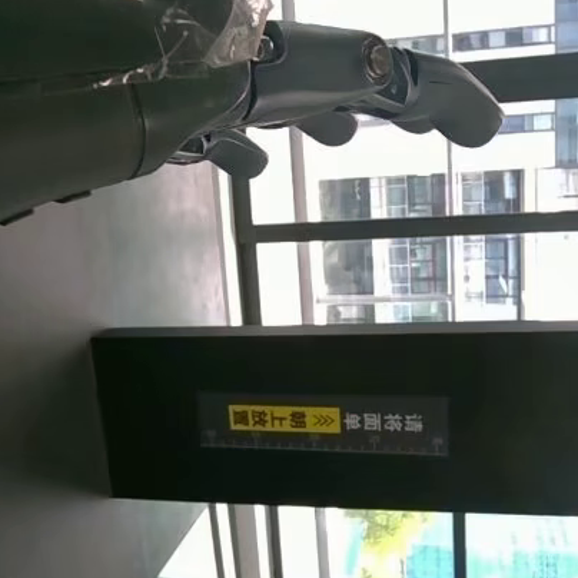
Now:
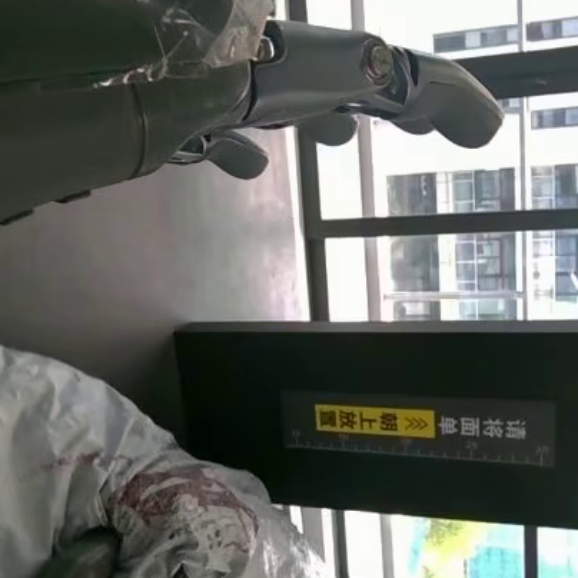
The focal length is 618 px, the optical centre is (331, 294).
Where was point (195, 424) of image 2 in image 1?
[112, 426]
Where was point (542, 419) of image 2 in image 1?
[436, 413]
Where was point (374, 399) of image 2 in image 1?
[283, 399]
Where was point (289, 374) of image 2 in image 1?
[204, 376]
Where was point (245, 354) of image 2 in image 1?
[161, 358]
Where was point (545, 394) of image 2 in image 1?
[439, 389]
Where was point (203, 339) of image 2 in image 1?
[120, 345]
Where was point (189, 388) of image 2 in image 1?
[106, 392]
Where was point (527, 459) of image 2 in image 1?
[423, 450]
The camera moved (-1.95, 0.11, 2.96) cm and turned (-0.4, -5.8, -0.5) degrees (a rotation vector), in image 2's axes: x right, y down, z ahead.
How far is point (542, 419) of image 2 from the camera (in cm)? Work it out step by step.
Same point in image 1: (436, 413)
Lens distortion: small
Without the rotation = (436, 413) rotated by (0.4, 5.8, 0.5) degrees = (500, 412)
Shift in x = 500 − 542 = -42 px
Pixels from centre = 500 − 331 = 169 px
Depth = (focal length × move right − pixels from centre × move ahead) / shift = (618 × (-1.95) − 169 × 2.96) / (-42) = (-1205.1 − 500.24) / (-42) = -1705.34 / (-42) = 40.6 cm
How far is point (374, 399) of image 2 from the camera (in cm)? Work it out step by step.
Same point in image 1: (283, 399)
Lens distortion: small
Without the rotation = (283, 399) rotated by (0.4, 5.8, 0.5) degrees = (345, 394)
Shift in x = 345 − 374 = -29 px
Pixels from centre = 345 − 331 = 14 px
Depth = (focal length × move right − pixels from centre × move ahead) / shift = (618 × (-1.95) − 14 × 2.96) / (-29) = (-1205.1 − 41.44) / (-29) = -1246.54 / (-29) = 43.0 cm
